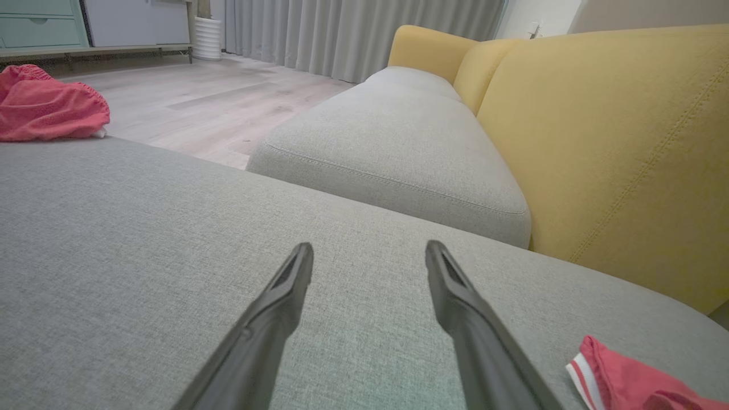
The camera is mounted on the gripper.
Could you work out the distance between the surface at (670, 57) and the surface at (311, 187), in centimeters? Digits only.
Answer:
56.0
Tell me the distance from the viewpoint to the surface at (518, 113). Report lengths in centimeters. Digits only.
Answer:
81.3
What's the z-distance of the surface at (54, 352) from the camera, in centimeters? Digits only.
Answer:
12.5
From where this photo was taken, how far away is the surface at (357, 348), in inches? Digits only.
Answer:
6.3
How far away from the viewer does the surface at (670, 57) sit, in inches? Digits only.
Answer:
14.1
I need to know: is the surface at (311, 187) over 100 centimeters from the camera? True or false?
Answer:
false
